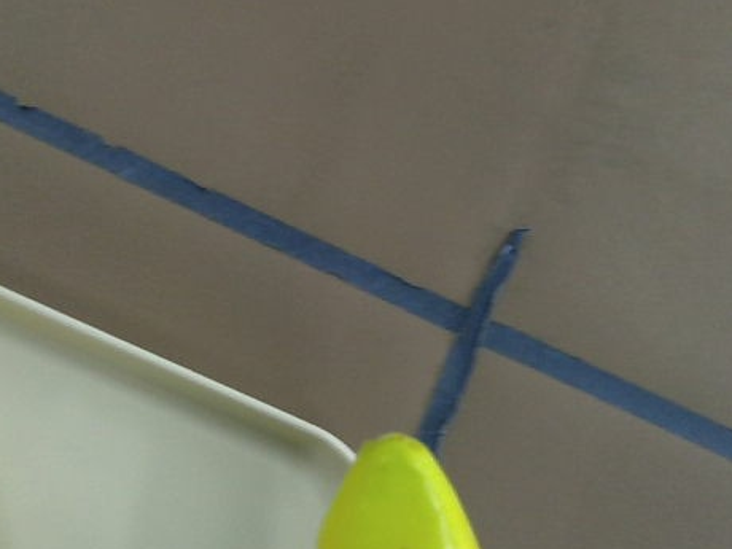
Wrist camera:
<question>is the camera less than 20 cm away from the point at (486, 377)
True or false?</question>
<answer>false</answer>
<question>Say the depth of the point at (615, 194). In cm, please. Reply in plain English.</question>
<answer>Its depth is about 27.0 cm.</answer>
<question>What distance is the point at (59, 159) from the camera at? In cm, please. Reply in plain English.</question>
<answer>It's about 24.3 cm away.</answer>
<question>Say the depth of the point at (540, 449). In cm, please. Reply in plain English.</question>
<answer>I'd estimate 24.6 cm.</answer>
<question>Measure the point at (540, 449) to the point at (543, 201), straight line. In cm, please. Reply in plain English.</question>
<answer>Roughly 8.6 cm.</answer>
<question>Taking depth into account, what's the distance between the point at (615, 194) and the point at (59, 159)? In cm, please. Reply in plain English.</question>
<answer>approx 19.2 cm</answer>
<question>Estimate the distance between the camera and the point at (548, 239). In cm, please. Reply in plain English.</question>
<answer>It's roughly 26.3 cm from the lens.</answer>
